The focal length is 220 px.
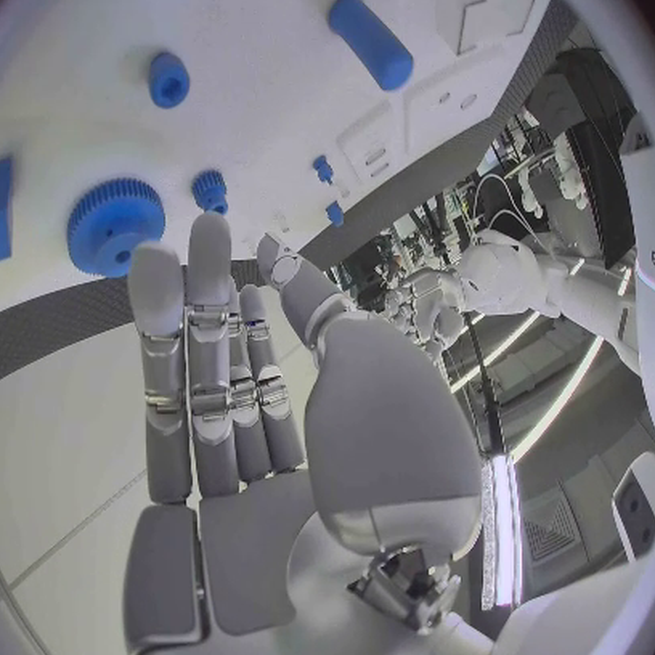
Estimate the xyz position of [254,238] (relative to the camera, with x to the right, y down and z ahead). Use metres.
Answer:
(-0.085, -0.086, 0.241)

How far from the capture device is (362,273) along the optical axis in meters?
1.953

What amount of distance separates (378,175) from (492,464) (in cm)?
72.9

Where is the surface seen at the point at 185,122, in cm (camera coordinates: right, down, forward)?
(-6.7, -8.2, 7.4)

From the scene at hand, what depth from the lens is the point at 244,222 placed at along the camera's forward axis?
199mm

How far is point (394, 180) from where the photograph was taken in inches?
13.01

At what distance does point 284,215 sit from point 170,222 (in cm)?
13.6

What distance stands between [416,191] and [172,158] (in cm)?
51.1

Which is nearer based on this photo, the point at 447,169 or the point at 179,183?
the point at 179,183

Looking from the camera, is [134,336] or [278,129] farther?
[134,336]

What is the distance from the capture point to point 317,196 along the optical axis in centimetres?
24.3

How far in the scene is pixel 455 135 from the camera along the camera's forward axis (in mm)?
244

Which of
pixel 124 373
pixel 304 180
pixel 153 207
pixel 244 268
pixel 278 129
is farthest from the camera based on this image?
pixel 124 373

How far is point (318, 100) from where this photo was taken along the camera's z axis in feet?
0.368

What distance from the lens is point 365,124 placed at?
0.156 m

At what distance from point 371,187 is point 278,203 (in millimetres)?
165

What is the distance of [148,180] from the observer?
0.085m

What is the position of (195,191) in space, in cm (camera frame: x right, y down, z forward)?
(-8.4, -7.2, 11.5)

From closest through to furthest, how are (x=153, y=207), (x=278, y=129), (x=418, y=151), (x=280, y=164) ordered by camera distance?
(x=153, y=207)
(x=278, y=129)
(x=280, y=164)
(x=418, y=151)

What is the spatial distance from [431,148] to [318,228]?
20.3 cm

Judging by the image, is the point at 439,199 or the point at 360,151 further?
the point at 439,199

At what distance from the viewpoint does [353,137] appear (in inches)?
6.35

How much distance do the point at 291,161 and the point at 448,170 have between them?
0.457 meters
